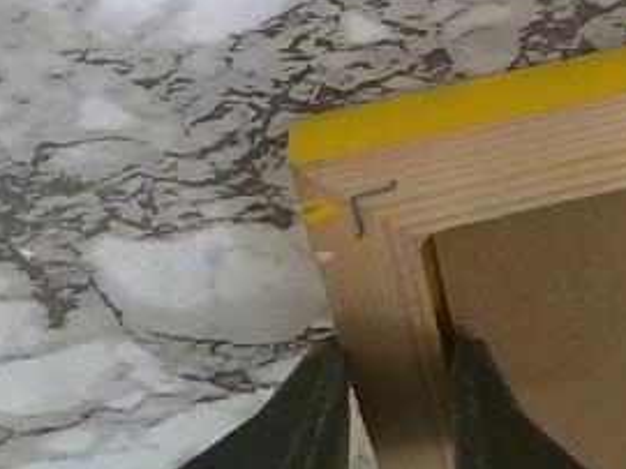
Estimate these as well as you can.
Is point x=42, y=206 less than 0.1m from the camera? No
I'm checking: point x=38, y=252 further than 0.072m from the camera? Yes
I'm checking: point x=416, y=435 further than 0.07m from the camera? Yes
